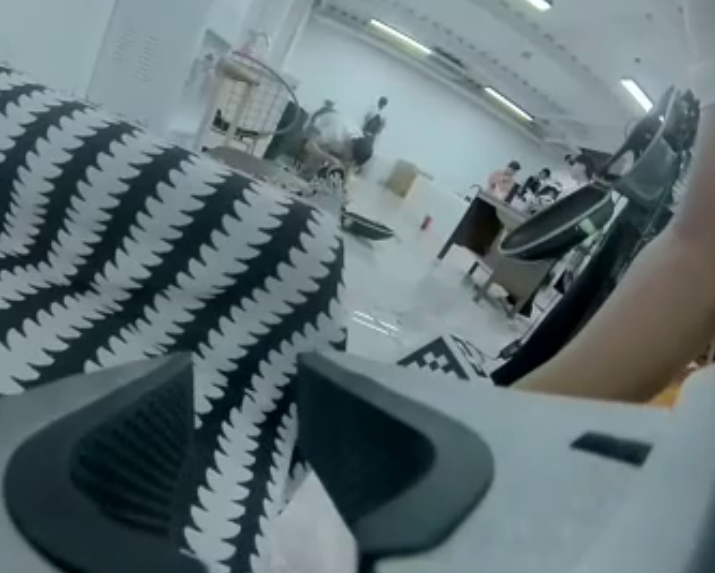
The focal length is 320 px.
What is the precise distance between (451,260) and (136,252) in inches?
139.17

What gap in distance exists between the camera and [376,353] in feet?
4.445

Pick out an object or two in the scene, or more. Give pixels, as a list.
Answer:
- fabric [37,260]

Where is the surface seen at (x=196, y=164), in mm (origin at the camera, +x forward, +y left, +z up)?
(279, 158, 119)

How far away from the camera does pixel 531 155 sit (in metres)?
6.013

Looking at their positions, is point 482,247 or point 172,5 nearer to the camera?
point 172,5

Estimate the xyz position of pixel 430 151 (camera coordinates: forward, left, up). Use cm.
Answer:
(557.8, -138.0, 230.2)

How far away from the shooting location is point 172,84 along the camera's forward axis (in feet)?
2.150

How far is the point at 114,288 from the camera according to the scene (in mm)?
279

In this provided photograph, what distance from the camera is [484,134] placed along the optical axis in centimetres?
565.2

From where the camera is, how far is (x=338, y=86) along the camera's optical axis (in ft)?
15.948

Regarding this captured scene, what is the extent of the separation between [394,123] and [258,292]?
5736 mm

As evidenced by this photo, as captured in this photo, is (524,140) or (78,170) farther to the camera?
(524,140)

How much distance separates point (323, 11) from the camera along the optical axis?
428.5 centimetres

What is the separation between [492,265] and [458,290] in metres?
0.401

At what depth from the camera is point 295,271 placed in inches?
12.50

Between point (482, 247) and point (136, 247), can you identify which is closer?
point (136, 247)

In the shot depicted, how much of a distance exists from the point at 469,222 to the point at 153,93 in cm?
296.9
